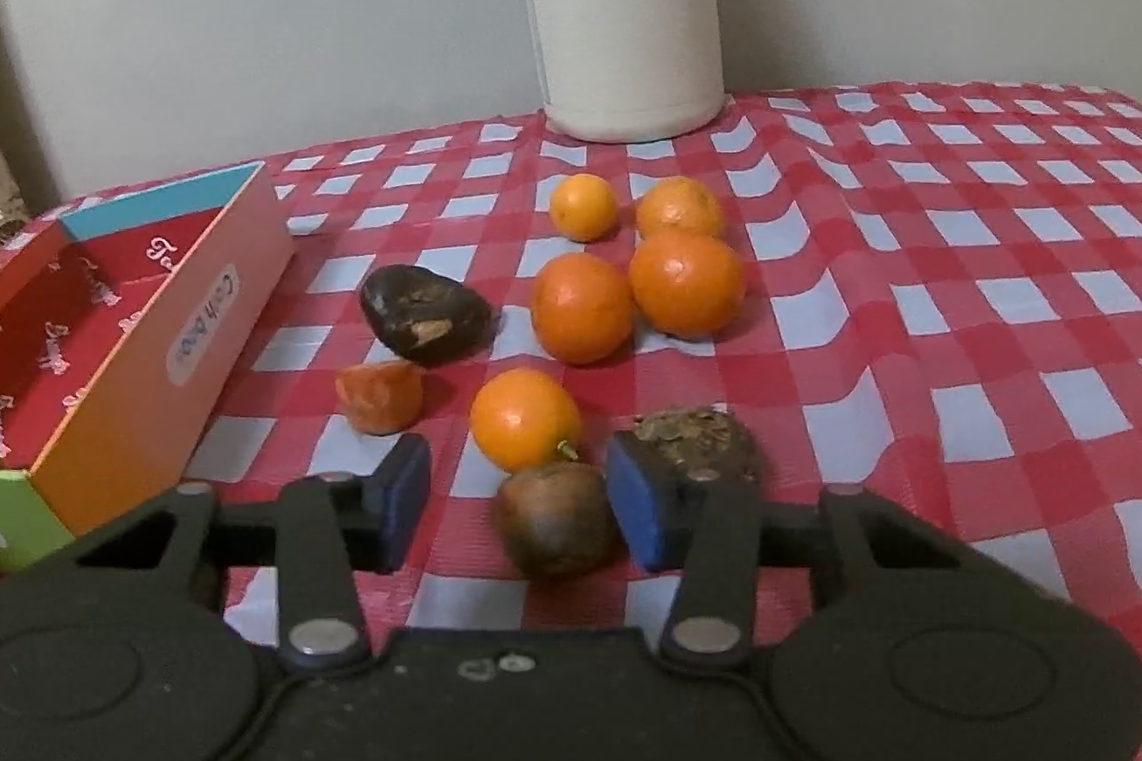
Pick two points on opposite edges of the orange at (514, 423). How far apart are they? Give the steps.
Physical span ≈ 3.1 cm
Edges: (477, 444), (569, 394)
Span in pixels = √((569 - 477)² + (444 - 394)²) = 105 px
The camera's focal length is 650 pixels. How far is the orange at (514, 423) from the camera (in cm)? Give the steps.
Depth = focal length · physical span / span in pixels = 650 · 3.1 / 105 = 19.2 cm
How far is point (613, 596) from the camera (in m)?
0.15
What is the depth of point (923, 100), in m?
0.40
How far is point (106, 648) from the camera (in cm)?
4.7
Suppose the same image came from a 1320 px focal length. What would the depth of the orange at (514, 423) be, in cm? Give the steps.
Depth = focal length · physical span / span in pixels = 1320 · 3.1 / 105 = 39.0 cm
